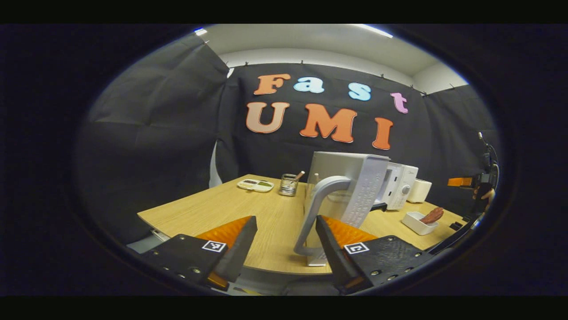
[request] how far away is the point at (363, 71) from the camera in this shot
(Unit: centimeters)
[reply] Depth: 91.3 centimeters.
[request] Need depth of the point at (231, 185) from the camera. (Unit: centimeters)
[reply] 64.1 centimeters from the camera.
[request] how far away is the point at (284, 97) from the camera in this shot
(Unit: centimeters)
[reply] 96.0 centimeters or so.
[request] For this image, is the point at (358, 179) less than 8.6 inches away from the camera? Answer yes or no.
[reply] Yes
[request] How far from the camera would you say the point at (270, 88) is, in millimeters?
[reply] 985 millimeters or so.
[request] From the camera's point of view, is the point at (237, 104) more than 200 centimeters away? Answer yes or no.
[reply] No
